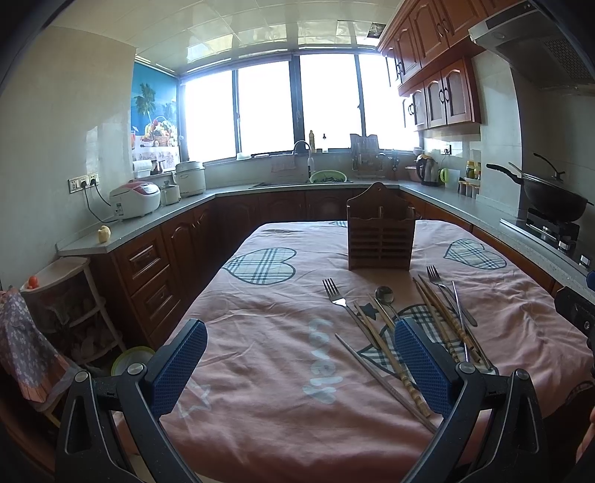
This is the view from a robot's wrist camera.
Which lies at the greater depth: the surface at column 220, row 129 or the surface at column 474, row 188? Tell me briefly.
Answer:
The surface at column 220, row 129 is more distant.
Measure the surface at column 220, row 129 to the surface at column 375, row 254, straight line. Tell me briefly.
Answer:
~229 centimeters
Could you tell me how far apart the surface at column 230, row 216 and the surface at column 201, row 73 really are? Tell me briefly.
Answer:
Best guess: 178 centimeters.
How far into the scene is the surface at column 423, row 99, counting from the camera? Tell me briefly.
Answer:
Around 135 centimeters.
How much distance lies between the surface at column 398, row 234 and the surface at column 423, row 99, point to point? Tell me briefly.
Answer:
Straight line: 171 centimeters.
